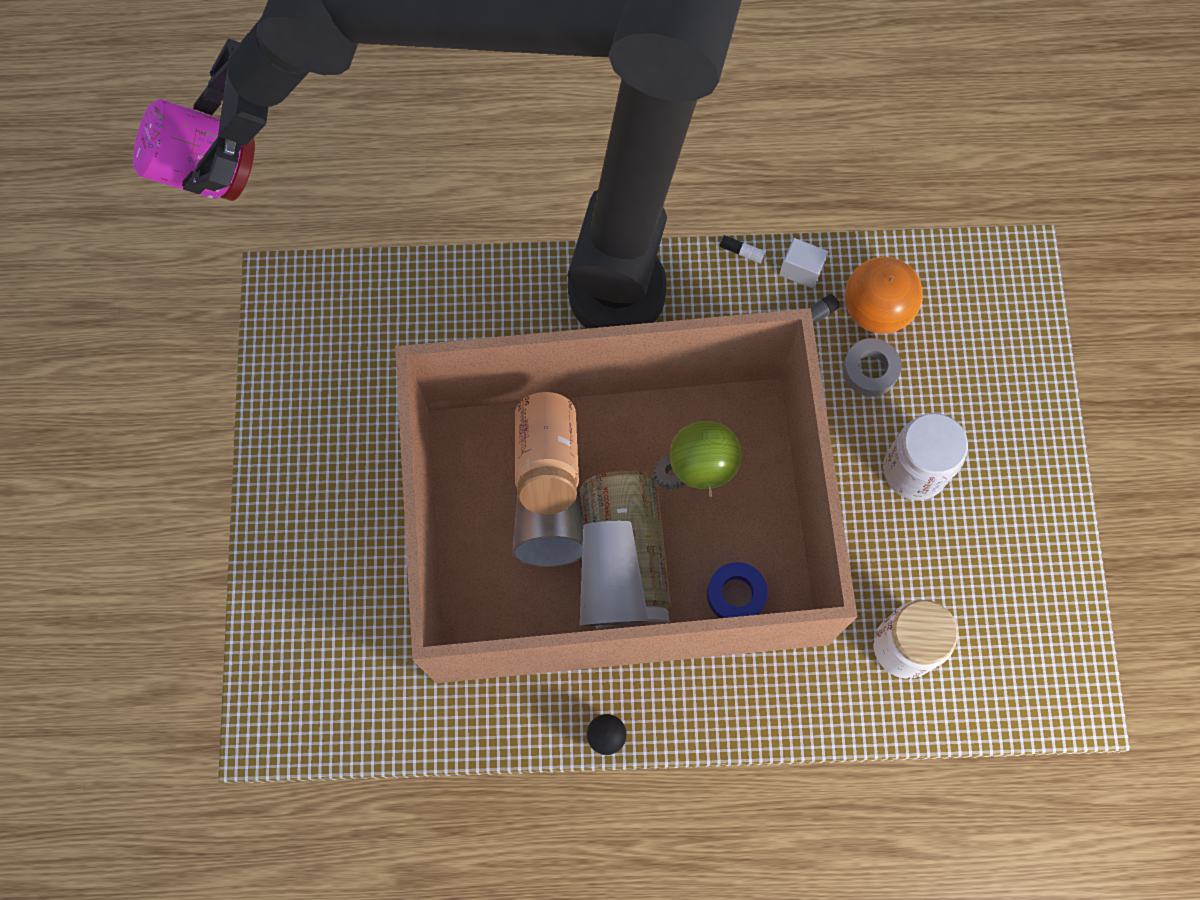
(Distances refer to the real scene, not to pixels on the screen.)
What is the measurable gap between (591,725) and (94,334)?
1.494m

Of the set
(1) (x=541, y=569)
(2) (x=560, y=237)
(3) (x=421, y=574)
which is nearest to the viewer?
(3) (x=421, y=574)

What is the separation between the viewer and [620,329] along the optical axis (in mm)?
1298

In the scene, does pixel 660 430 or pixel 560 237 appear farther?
pixel 560 237

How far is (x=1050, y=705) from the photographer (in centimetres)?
136.0

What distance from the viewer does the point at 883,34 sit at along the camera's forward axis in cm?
259.1

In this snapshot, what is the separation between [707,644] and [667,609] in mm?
104

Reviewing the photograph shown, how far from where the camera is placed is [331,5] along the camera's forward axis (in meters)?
1.118

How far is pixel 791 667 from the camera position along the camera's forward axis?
1.373 meters

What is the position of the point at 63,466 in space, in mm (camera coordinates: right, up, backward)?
(-931, -29, -2353)

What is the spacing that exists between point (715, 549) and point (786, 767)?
91.0 cm

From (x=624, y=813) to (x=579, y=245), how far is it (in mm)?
1143

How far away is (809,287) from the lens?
1493 millimetres

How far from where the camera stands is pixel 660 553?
1343 mm

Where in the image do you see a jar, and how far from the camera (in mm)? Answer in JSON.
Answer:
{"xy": [183, 147], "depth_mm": 1384}

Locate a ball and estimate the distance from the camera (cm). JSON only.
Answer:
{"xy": [606, 734], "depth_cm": 131.6}

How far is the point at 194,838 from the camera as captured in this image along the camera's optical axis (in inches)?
85.49

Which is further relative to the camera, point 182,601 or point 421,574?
point 182,601

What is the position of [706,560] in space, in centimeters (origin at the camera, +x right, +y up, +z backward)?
(11.0, -11.4, -140.2)
